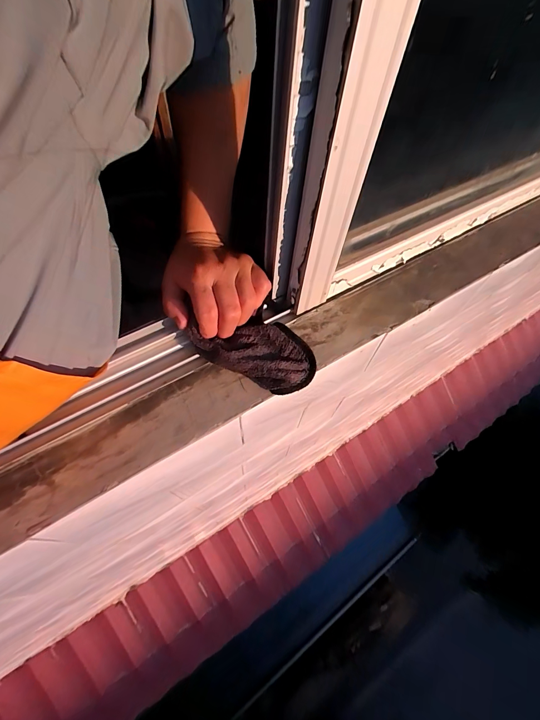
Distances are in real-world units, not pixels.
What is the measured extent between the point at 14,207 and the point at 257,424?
0.942 feet

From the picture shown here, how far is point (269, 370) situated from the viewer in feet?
1.060

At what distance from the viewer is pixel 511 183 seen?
45.7 centimetres

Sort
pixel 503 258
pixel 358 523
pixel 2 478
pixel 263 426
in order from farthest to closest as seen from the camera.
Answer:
pixel 358 523
pixel 503 258
pixel 263 426
pixel 2 478

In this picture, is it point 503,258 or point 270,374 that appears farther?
point 503,258

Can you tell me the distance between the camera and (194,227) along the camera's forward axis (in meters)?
0.349

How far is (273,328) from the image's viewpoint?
1.100 ft

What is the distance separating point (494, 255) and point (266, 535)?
989 mm

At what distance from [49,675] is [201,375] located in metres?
1.076

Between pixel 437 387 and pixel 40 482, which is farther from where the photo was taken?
pixel 437 387

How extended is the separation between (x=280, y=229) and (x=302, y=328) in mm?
118

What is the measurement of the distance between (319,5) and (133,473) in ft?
1.292

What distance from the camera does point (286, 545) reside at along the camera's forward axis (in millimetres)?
1071

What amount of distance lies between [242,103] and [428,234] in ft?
0.880

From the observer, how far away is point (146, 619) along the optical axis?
925mm

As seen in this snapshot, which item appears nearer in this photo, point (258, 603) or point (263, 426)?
point (263, 426)

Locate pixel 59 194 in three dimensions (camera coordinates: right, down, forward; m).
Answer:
(-0.119, -0.094, 0.182)

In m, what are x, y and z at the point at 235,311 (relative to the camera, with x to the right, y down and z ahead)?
(-0.034, -0.047, 0.314)

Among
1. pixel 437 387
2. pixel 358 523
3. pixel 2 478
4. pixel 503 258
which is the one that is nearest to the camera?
pixel 2 478

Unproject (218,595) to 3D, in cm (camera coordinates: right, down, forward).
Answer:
(-15.6, 71.4, 97.3)

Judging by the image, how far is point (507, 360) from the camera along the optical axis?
1.465m

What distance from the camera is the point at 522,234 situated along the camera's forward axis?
48.3 cm

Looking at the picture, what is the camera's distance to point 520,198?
49.2cm
